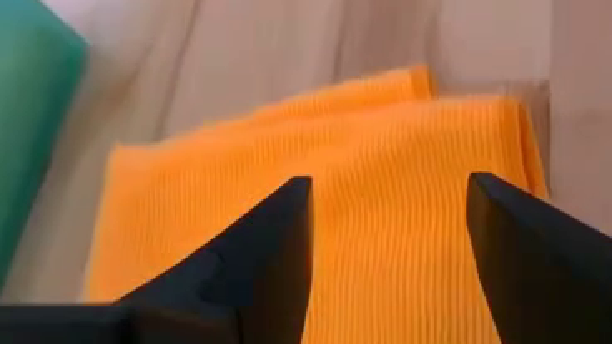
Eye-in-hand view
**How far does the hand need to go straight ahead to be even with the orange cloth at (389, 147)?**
65 millimetres

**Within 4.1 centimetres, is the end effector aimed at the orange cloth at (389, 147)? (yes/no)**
yes

